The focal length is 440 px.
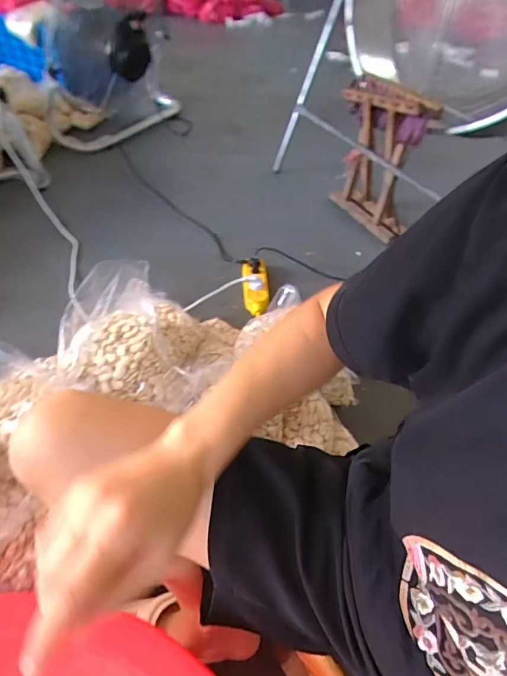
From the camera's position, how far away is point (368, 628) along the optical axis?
353 millimetres

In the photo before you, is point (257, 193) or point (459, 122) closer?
point (459, 122)

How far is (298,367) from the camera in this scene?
1.207 feet

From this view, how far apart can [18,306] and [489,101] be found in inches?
46.99

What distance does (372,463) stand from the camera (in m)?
0.429

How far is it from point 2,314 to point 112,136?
83.9cm

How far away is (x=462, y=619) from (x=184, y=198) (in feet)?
4.538

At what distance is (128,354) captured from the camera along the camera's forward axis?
680mm

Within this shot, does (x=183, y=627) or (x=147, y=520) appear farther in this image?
(x=183, y=627)

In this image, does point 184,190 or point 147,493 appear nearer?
point 147,493

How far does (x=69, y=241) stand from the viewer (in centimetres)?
121.8

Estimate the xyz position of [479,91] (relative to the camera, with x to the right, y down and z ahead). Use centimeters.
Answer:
(51.1, -55.8, 99.0)

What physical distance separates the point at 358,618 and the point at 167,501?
21.1 centimetres

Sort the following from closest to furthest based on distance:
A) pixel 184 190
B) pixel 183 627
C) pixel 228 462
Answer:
1. pixel 228 462
2. pixel 183 627
3. pixel 184 190

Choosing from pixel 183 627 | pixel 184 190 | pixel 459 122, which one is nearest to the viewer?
pixel 183 627

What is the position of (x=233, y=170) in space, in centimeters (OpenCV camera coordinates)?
(-6.8, -55.9, 145.7)

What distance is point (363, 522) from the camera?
1.240 ft

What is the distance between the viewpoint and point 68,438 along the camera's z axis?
0.397m

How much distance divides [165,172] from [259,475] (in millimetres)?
1231

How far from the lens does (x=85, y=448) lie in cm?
40.3

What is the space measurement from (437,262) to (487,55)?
1.152 meters

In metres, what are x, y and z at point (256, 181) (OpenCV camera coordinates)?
(0.011, -0.536, 1.497)

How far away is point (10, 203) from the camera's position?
1.255 m
